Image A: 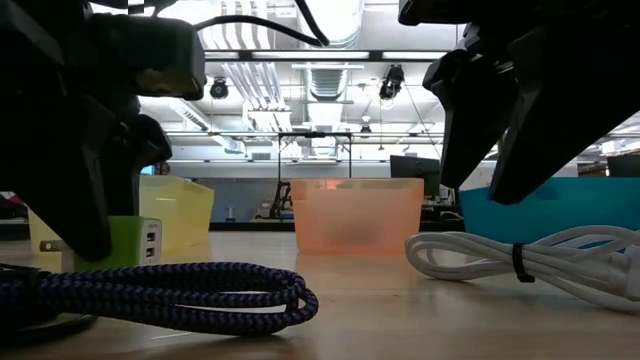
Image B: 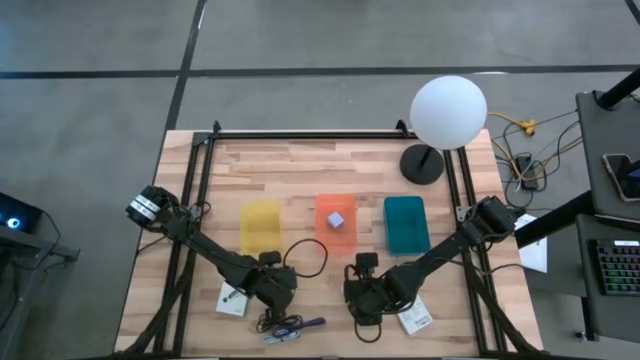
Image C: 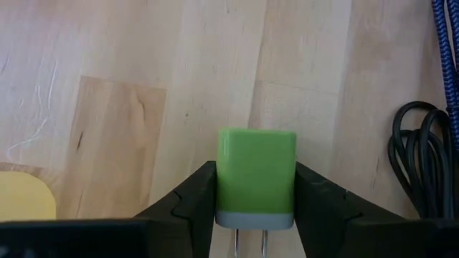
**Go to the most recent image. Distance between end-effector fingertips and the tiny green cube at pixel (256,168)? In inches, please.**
0.8

